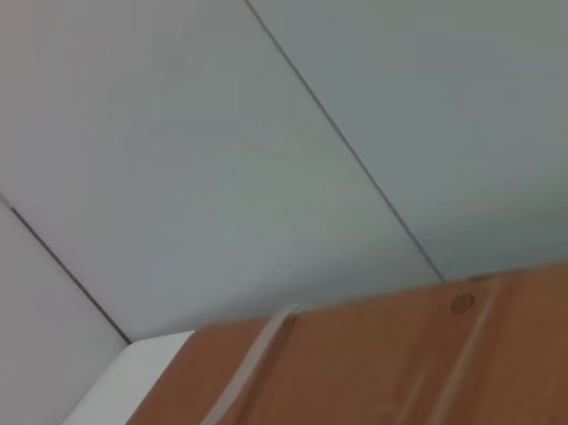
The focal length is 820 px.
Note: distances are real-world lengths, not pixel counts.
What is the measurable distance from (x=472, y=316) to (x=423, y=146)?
10.40 inches

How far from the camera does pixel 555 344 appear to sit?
0.38 meters

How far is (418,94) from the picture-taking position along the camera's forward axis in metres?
0.65

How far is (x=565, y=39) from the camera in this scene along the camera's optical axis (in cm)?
54.2

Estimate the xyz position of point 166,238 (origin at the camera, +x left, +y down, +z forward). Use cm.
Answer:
(12.5, 2.8, 86.5)

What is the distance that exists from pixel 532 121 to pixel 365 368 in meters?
0.24

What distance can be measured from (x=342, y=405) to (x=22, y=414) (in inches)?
22.90

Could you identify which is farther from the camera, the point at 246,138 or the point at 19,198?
the point at 19,198

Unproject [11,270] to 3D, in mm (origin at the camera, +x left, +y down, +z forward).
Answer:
(309, 65, 926)

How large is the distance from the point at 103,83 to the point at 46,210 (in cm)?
20.5

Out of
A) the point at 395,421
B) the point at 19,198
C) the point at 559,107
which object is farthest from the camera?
the point at 19,198

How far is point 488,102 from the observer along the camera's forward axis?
61.5cm

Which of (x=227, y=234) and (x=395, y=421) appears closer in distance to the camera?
(x=395, y=421)

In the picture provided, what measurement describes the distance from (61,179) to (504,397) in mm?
612

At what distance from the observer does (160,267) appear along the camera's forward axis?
0.90m

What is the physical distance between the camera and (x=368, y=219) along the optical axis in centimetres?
75.0

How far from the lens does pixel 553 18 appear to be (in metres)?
0.54

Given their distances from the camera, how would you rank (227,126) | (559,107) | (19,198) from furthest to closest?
(19,198) > (227,126) > (559,107)

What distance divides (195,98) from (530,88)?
11.83 inches

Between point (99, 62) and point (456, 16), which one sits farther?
point (99, 62)

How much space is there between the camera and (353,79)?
67.2cm

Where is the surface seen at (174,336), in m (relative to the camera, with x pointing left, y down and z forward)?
(0.126, 0.143, 0.945)

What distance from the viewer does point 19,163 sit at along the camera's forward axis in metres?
0.88
